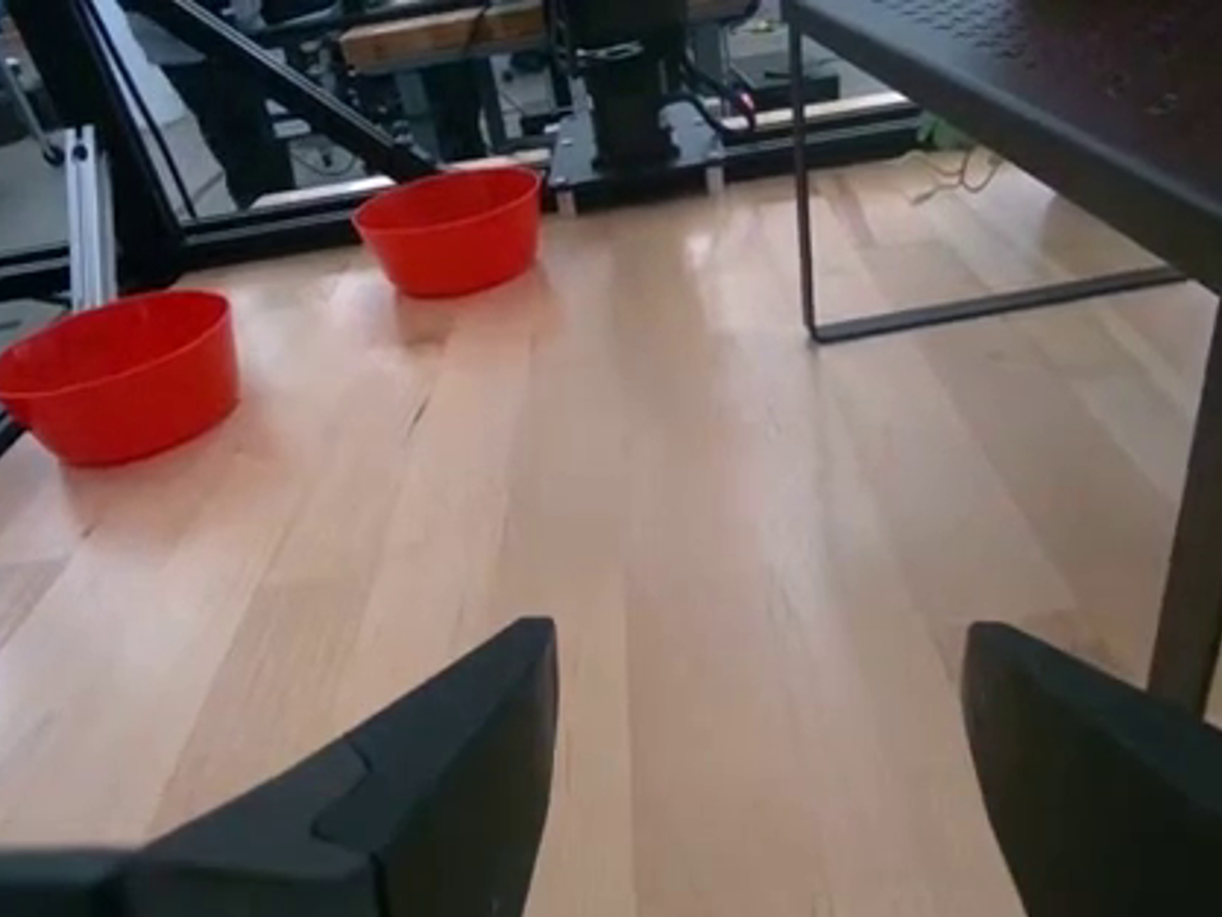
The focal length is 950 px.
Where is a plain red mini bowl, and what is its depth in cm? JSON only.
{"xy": [473, 224], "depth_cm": 59.1}
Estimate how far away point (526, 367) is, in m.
0.511
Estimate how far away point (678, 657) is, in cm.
31.3
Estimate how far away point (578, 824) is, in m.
0.271
